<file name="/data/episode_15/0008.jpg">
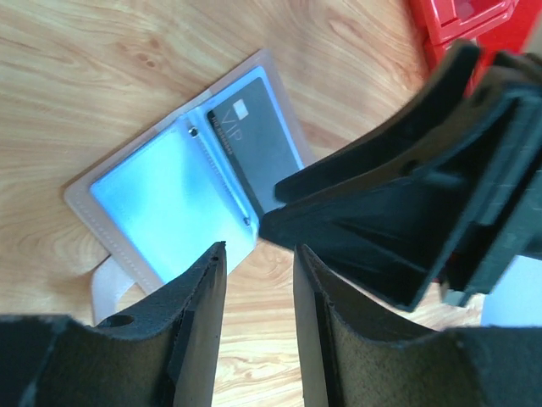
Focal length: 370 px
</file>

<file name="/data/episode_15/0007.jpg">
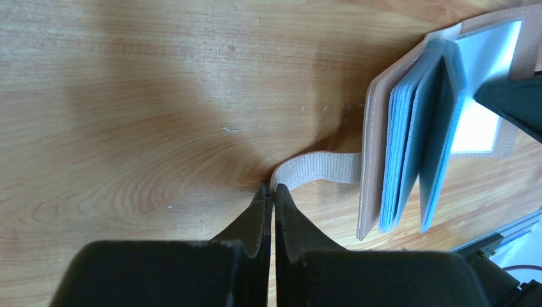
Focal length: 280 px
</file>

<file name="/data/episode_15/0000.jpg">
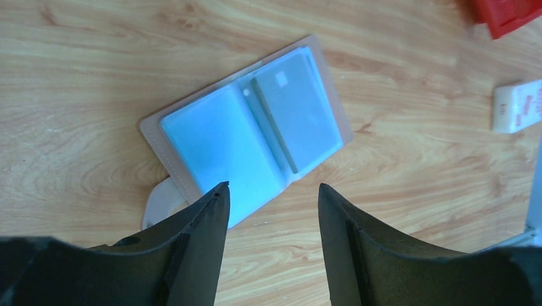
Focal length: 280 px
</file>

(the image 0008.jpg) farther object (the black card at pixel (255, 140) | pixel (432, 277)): The black card at pixel (255, 140).
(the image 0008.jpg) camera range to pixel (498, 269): 14.6 centimeters.
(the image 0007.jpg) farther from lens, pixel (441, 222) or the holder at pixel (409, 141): Pixel (441, 222).
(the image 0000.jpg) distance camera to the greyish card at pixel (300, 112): 22.8 centimeters.
